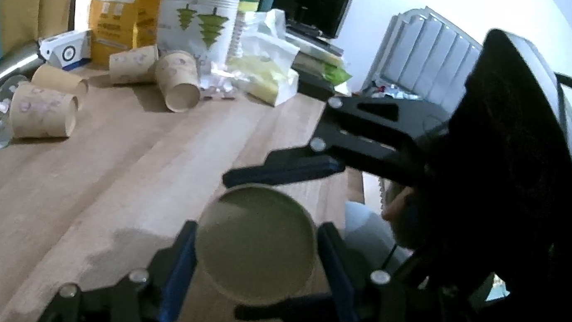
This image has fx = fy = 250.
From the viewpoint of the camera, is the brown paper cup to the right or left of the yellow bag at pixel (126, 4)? right
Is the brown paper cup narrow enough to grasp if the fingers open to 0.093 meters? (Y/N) Y
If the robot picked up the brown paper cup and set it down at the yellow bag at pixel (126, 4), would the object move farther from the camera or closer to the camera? farther
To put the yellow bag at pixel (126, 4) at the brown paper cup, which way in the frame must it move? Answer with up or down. down
